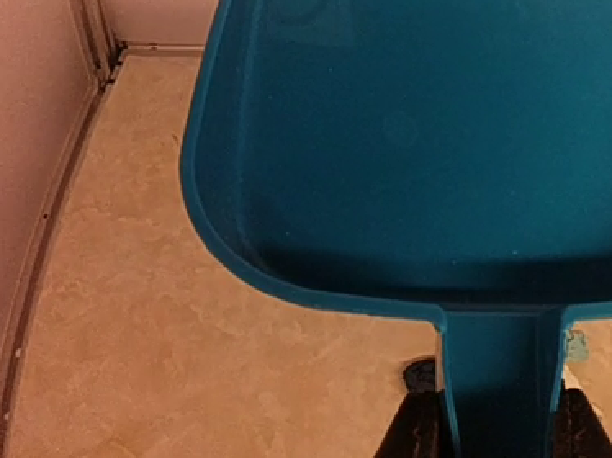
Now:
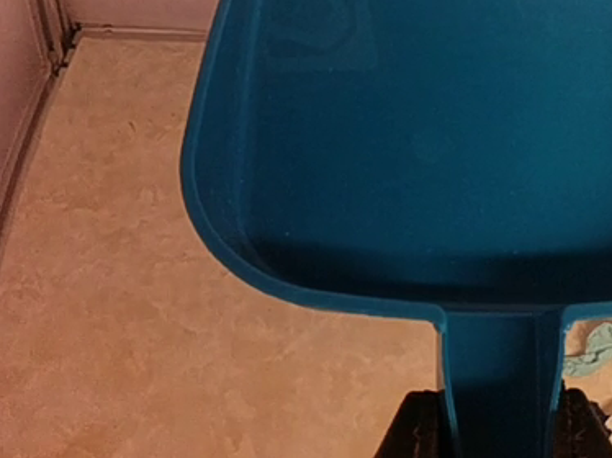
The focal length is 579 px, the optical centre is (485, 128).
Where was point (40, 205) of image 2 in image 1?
[85, 213]
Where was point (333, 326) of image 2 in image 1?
[367, 331]
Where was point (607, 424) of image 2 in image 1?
out of view
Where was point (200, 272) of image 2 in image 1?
hidden
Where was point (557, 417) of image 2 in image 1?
on the gripper
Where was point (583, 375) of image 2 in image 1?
out of view
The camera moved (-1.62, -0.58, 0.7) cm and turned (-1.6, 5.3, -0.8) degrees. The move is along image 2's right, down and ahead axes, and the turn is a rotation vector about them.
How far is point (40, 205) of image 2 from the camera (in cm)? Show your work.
Match in image 1: (85, 213)
Lens distortion: too large to triangulate
Depth ≈ 36.8 cm
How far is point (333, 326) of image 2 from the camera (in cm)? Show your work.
Match in image 1: (367, 331)
Lens distortion: too large to triangulate
Depth ≈ 38.8 cm
